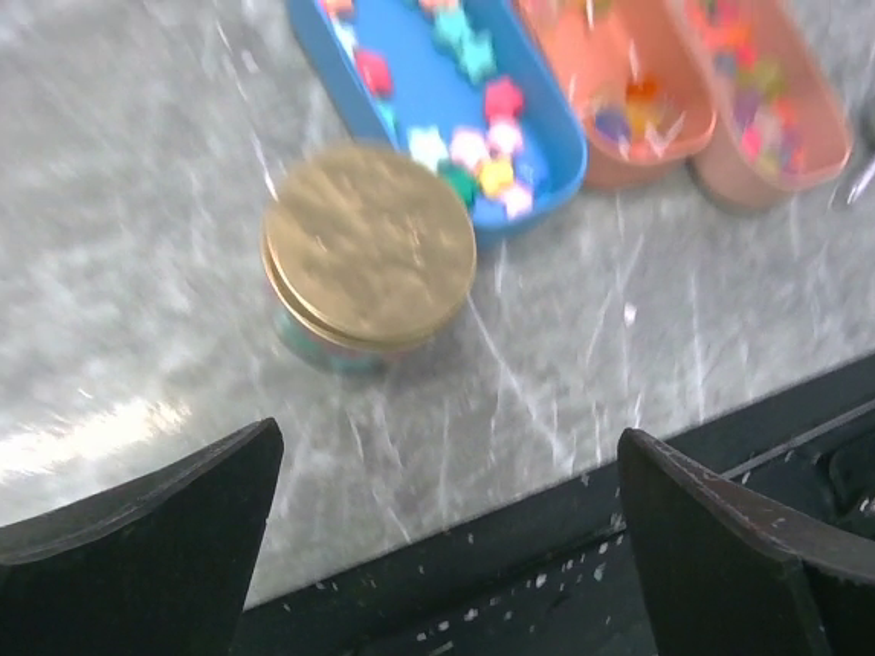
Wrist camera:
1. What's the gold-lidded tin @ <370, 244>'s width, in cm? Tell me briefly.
For the gold-lidded tin @ <370, 244>, the width is 8.4 centimeters.
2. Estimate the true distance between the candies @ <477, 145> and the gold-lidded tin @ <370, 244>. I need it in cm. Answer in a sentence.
Going straight from the candies @ <477, 145> to the gold-lidded tin @ <370, 244> covers 11.9 centimeters.
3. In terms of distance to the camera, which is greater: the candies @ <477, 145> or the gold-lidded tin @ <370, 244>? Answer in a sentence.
Ranking the candies @ <477, 145> and the gold-lidded tin @ <370, 244> by depth, the farther comes out as the candies.
